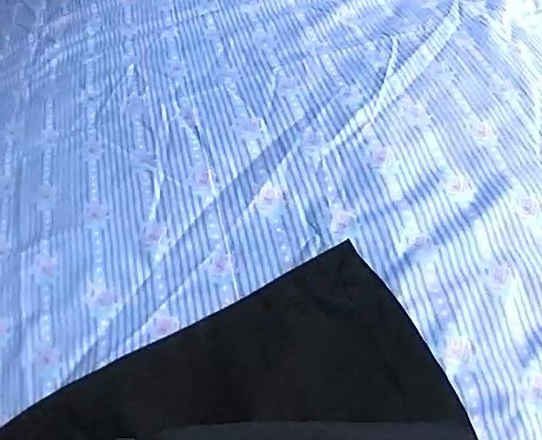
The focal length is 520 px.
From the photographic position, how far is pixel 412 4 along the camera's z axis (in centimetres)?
56.8

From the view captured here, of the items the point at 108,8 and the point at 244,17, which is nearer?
the point at 244,17

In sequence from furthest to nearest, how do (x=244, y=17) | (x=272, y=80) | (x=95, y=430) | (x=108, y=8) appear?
(x=108, y=8)
(x=244, y=17)
(x=272, y=80)
(x=95, y=430)

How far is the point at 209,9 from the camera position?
61.9 cm

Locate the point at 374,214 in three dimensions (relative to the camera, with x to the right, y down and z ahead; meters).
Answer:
(0.082, -0.006, 0.405)

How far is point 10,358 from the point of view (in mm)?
380

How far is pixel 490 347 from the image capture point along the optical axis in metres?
0.33

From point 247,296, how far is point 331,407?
0.341 ft

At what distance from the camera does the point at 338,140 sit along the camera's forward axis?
0.45 m

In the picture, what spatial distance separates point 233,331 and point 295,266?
0.07 meters

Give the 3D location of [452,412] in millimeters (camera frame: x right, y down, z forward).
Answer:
(123, 116, 306)

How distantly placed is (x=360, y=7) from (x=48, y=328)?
19.18 inches

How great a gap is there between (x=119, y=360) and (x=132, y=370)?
0.053ft

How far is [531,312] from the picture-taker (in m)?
0.34

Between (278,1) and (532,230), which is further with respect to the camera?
(278,1)

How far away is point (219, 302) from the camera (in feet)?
1.26

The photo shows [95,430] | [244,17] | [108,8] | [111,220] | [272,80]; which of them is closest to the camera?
[95,430]

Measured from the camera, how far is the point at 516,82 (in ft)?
1.54

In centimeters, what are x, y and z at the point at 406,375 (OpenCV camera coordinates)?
(9.2, 9.7, 32.4)

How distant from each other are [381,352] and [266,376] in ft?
0.26

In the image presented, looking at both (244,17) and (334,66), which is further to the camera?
(244,17)

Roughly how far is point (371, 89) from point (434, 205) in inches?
5.63

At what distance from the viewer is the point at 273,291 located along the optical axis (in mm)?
374
